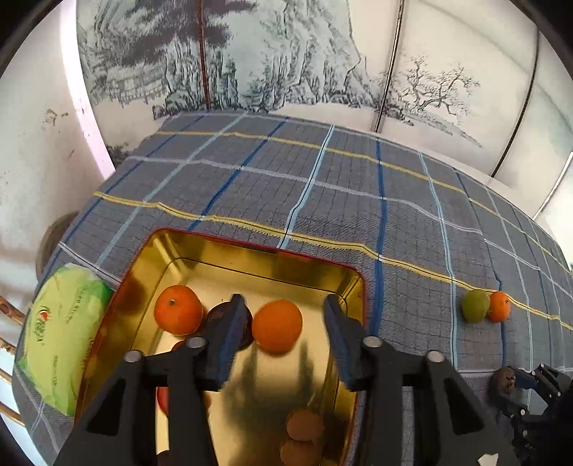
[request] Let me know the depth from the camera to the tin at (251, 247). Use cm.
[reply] 16.3 centimetres, roughly.
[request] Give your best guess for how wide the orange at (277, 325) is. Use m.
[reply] Best guess: 0.037 metres.
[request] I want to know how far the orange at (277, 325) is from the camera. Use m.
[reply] The camera is 0.152 metres from the orange at (277, 325).
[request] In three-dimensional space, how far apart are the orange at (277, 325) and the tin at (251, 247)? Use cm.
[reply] That's roughly 6.0 centimetres.
